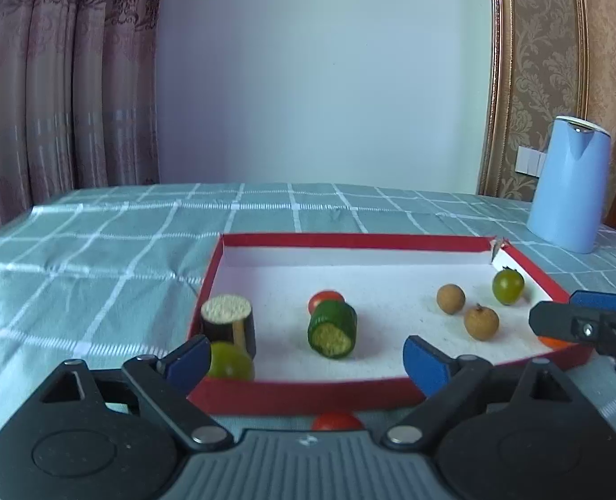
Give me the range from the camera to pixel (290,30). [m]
0.974 m.

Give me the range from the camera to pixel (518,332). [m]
0.245 m.

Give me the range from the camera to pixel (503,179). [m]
0.956 m.

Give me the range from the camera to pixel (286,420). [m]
0.166 m.

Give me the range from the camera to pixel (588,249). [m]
0.442 m.

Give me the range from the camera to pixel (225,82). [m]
1.079 m.

